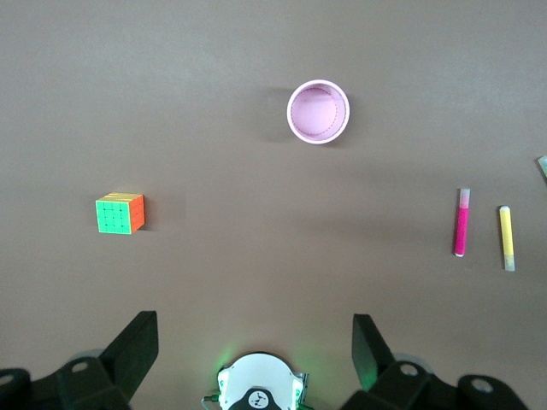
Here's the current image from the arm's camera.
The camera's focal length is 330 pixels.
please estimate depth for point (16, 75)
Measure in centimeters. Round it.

Roughly 57 cm.

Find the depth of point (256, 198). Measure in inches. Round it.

Close to 24 in.

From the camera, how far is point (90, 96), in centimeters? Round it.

Around 58 cm.

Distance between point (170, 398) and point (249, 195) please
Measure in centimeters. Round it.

That's roughly 53 cm.

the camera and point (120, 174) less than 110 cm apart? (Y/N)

Y

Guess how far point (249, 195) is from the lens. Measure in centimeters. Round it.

Looks like 62 cm.

